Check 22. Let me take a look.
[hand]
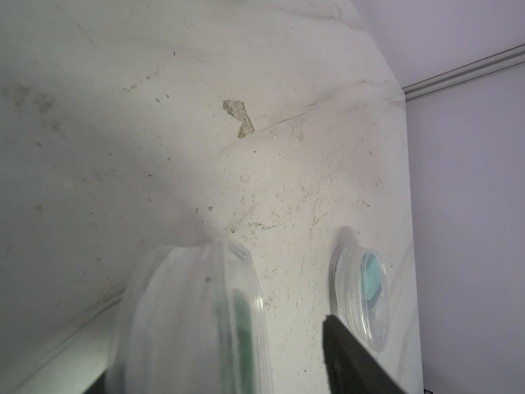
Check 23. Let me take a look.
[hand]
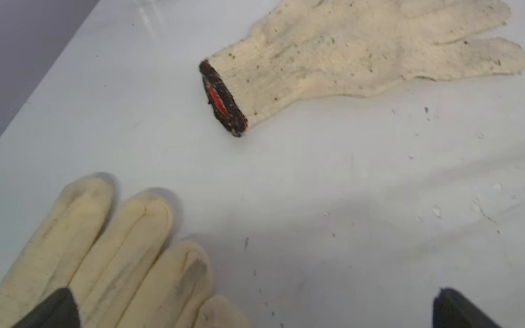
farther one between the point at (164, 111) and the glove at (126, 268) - the point at (164, 111)
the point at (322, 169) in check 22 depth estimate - 280 millimeters
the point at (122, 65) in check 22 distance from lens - 121 millimeters
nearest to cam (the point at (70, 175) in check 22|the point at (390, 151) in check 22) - the point at (70, 175) in check 22
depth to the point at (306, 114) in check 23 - 225 millimeters
